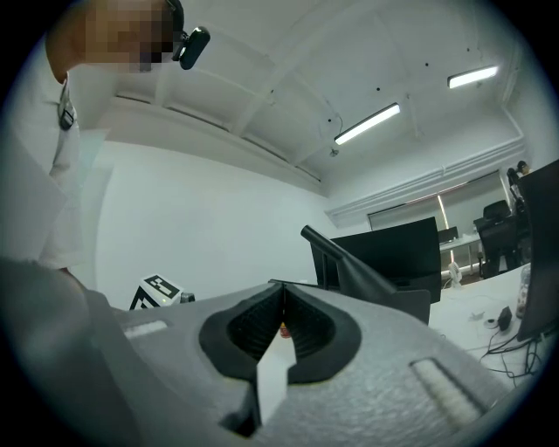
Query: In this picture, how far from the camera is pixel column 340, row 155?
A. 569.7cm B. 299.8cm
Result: B
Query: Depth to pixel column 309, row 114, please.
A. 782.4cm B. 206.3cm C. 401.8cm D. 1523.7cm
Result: B
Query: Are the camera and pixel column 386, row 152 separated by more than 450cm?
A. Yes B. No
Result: B
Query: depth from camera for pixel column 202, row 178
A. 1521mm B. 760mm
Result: A
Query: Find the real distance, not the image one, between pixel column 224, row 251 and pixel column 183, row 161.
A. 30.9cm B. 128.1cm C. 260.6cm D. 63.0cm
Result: B
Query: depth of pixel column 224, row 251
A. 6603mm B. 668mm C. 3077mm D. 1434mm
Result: D
